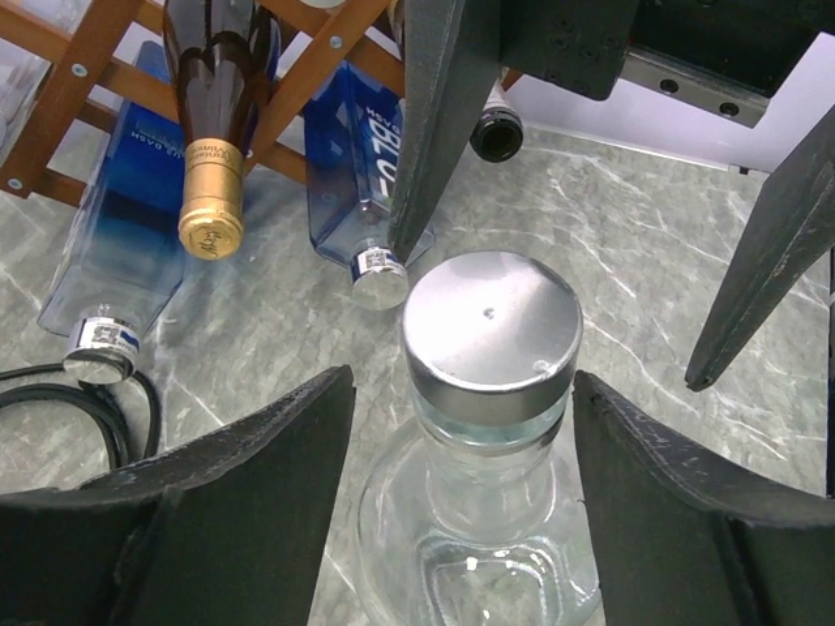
Input: The gripper tips — how far from the gold-capped wine bottle at [219, 31]?
Output: About 327 mm
Input: How far ahead, along the approach direction, is the wine rack at [77, 51] from the gripper fingers?
Output: About 247 mm
Input: Which way is the wine rack at [77, 51] from the fingertips, left or right, and how far?
Output: Left: 238 mm
Input: The silver cap at [492, 316] within 60 mm of the fingers' ends?
Output: Yes
